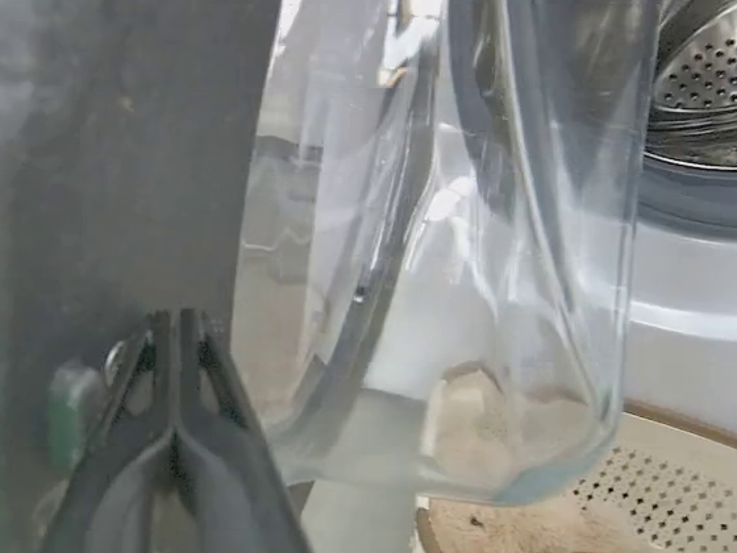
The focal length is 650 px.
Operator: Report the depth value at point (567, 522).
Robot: ~52.8 centimeters
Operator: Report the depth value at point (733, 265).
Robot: ~55.1 centimeters
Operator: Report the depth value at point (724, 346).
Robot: ~58.2 centimeters
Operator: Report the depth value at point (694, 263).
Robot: ~55.8 centimeters
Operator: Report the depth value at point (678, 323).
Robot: ~58.0 centimeters
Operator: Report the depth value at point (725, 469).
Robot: ~61.2 centimeters
